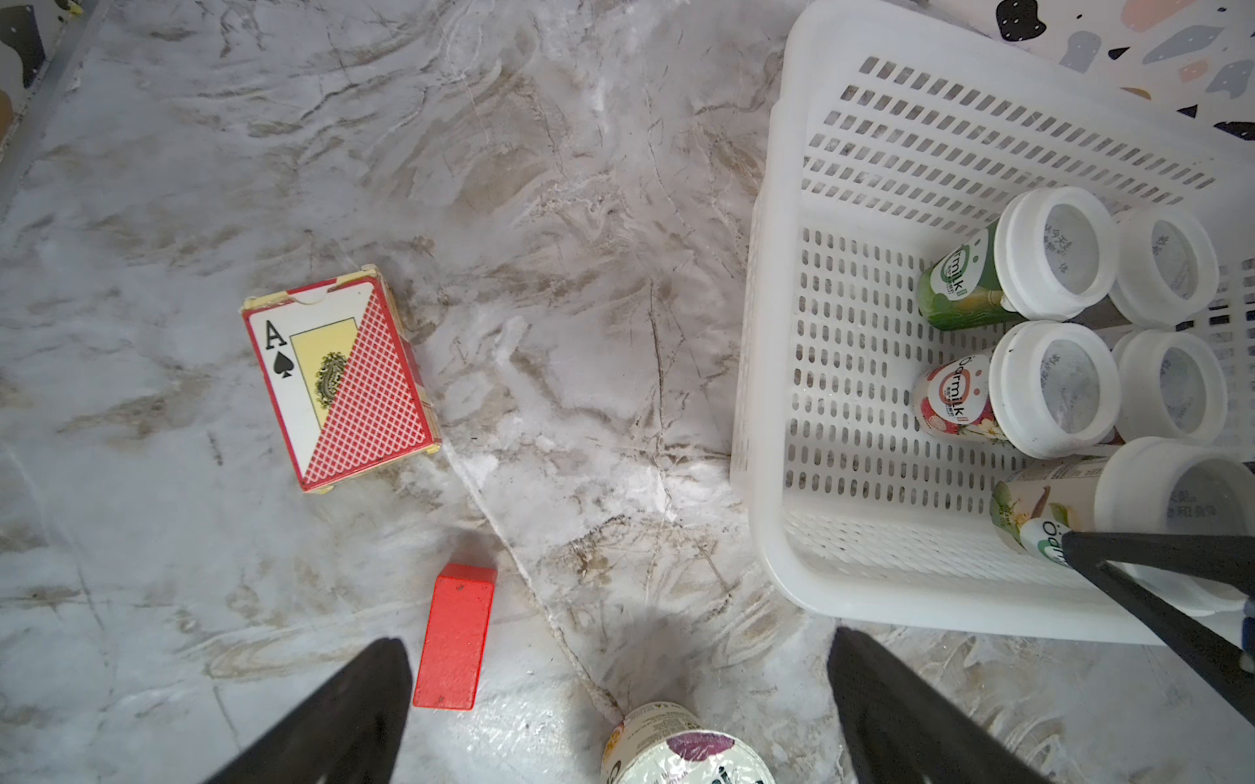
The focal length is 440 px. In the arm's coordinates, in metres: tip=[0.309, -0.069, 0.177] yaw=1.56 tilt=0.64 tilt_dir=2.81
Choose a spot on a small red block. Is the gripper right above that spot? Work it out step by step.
Small red block: at (455, 638)
Spot straight below the gripper: (556, 542)
Offset right in the image: about -0.050 m
Offset up in the image: about -0.037 m
Image right, in the arm's axes = (cos(yaw), sin(yaw)) = (cos(1.56), sin(1.56)) = (0.011, 1.000)
Image up, in the arm's axes = (-sin(yaw), cos(yaw)) = (-1.000, 0.011)
Move = offset right * image right + offset up * image up = -0.050 * (0.011, 1.000) + (-0.037) * (-1.000, 0.011) = (0.036, -0.050) m
Target = tip + move = (0.309, -0.069) + (0.036, -0.050) = (0.345, -0.119) m
Distance to move = sqrt(0.036^2 + (-0.050)^2) = 0.062 m
Lined up (within 0.02 m)? 0.062 >= 0.02, so no
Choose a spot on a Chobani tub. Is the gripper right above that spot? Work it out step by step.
Chobani tub: at (659, 749)
Spot straight below the gripper: (556, 542)
Offset right in the image: about 0.044 m
Offset up in the image: about -0.080 m
Image right, in the arm's axes = (cos(yaw), sin(yaw)) = (cos(1.56), sin(1.56)) = (0.011, 1.000)
Image up, in the arm's axes = (-sin(yaw), cos(yaw)) = (-1.000, 0.011)
Move = offset right * image right + offset up * image up = 0.044 * (0.011, 1.000) + (-0.080) * (-1.000, 0.011) = (0.080, 0.043) m
Target = tip + move = (0.309, -0.069) + (0.080, 0.043) = (0.389, -0.026) m
Distance to move = sqrt(0.080^2 + 0.043^2) = 0.091 m
Lined up (within 0.02 m)? 0.091 >= 0.02, so no
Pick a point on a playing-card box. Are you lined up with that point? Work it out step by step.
Playing-card box: at (350, 401)
Spot straight below the gripper: (556, 542)
Offset right in the image: about -0.105 m
Offset up in the image: about 0.071 m
Image right, in the arm's axes = (cos(yaw), sin(yaw)) = (cos(1.56), sin(1.56)) = (0.011, 1.000)
Image up, in the arm's axes = (-sin(yaw), cos(yaw)) = (-1.000, 0.011)
Move = offset right * image right + offset up * image up = -0.105 * (0.011, 1.000) + 0.071 * (-1.000, 0.011) = (-0.072, -0.104) m
Target = tip + move = (0.309, -0.069) + (-0.072, -0.104) = (0.237, -0.173) m
Distance to move = sqrt((-0.072)^2 + (-0.104)^2) = 0.126 m
Lined up (within 0.02 m)? 0.126 >= 0.02, so no
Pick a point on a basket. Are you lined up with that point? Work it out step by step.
Basket: at (921, 121)
Spot straight below the gripper: (556, 542)
Offset right in the image: about 0.186 m
Offset up in the image: about 0.212 m
Image right, in the arm's axes = (cos(yaw), sin(yaw)) = (cos(1.56), sin(1.56)) = (0.011, 1.000)
Image up, in the arm's axes = (-sin(yaw), cos(yaw)) = (-1.000, 0.011)
Move = offset right * image right + offset up * image up = 0.186 * (0.011, 1.000) + 0.212 * (-1.000, 0.011) = (-0.210, 0.188) m
Target = tip + move = (0.309, -0.069) + (-0.210, 0.188) = (0.099, 0.119) m
Distance to move = sqrt((-0.210)^2 + 0.188^2) = 0.282 m
Lined up (within 0.02 m)? 0.282 >= 0.02, so no
